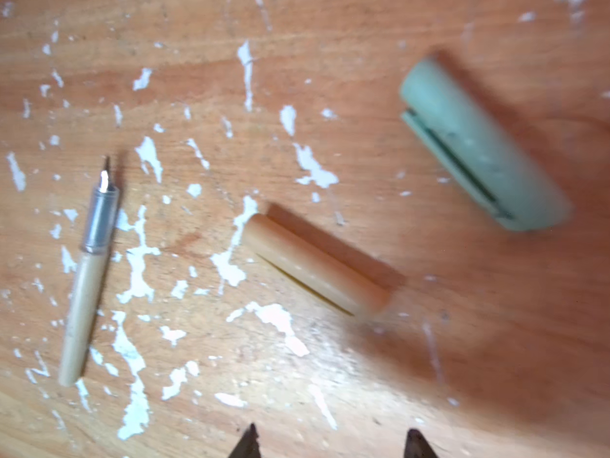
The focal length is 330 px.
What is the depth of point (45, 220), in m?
0.178
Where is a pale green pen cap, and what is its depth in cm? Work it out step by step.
Position in the image: (465, 138)
Endpoints: (407, 76), (547, 227)
Apparent span = sqrt((547 - 407)^2 + (227 - 76)^2) = 206 px
Real span ≈ 5.7 cm
Distance from the camera = focal length * real span / apparent span = 330 * 5.7 / 206 = 9.1 cm
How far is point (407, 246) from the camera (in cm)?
11.5
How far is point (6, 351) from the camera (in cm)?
21.1
